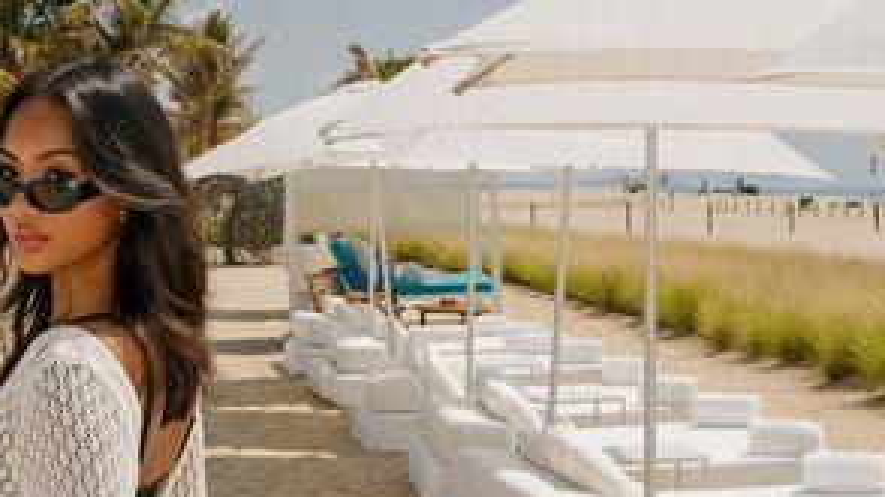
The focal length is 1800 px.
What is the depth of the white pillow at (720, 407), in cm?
1020.3
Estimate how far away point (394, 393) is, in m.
11.66
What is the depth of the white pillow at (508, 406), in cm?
878.1
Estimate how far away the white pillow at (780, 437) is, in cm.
908.6
